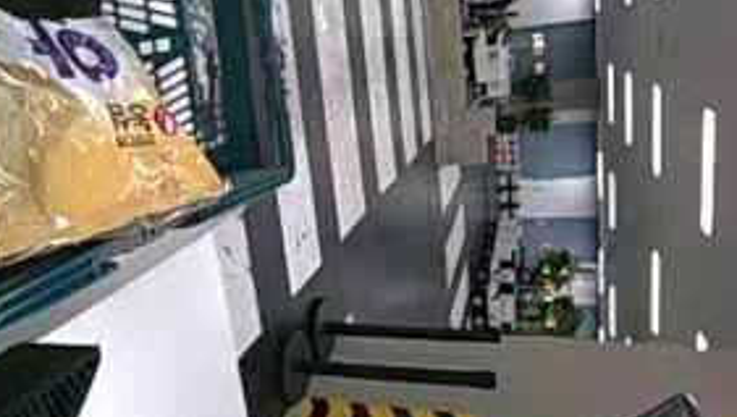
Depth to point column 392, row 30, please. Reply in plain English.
4.59 m or so.
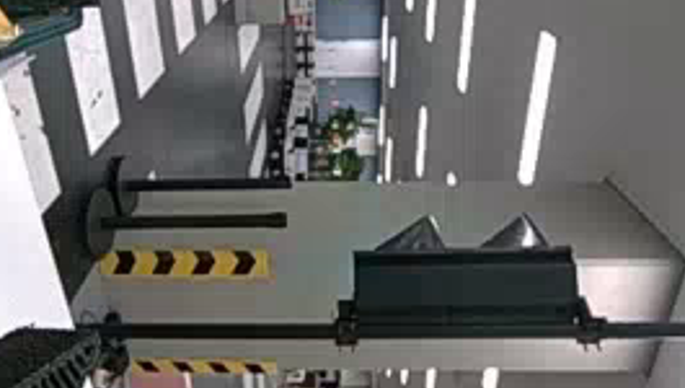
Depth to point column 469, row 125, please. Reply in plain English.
6.50 m or so.
